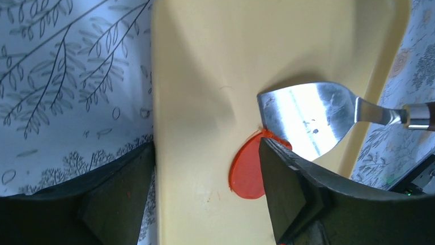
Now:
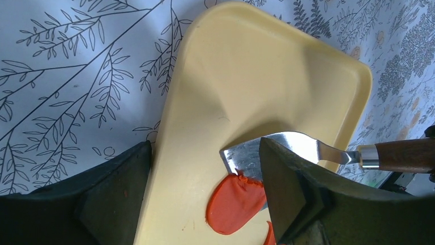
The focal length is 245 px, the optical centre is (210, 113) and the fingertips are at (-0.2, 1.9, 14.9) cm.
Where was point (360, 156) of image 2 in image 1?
[407, 115]
